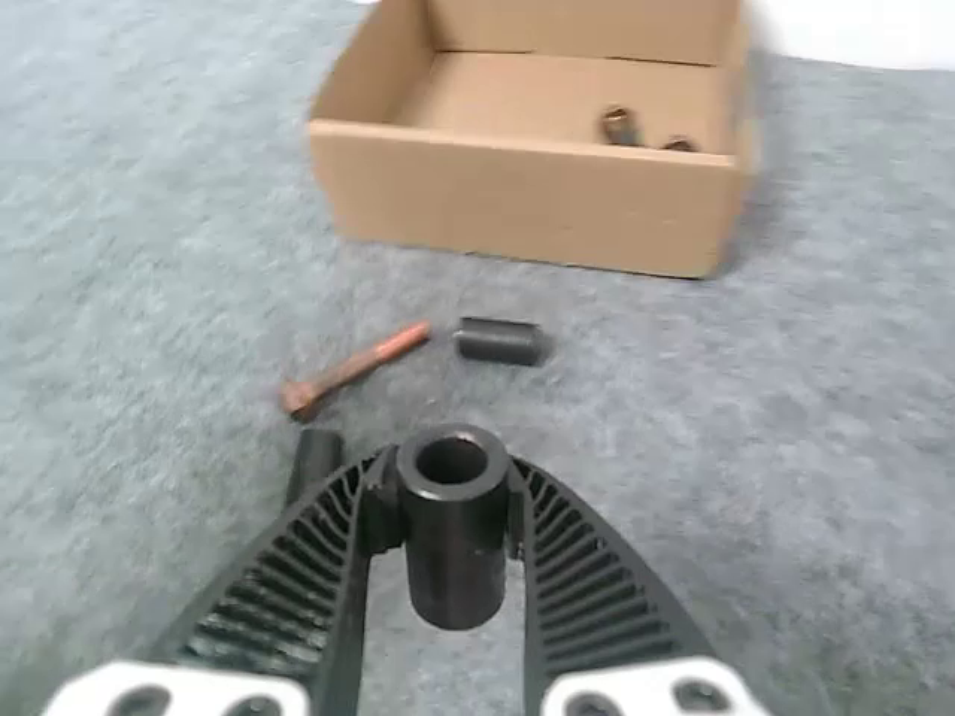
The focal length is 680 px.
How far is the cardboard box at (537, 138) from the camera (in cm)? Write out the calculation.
Real size ≈ 18.7 cm
Edges: (311, 138), (751, 138)
Apparent size = 751 − 311 = 440 px
Distance = focal length × real size / apparent size = 680 × 18.7 / 440 = 28.9 cm
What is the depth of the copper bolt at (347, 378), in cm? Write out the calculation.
Real size ≈ 6.2 cm
Edges: (282, 408), (413, 349)
Apparent size = √((413 − 282)² + (408 − 349)²) = 144 px
Distance = focal length × real size / apparent size = 680 × 6.2 / 144 = 29.3 cm
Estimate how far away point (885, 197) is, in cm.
33.8
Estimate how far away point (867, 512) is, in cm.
24.4
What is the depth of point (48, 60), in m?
0.473
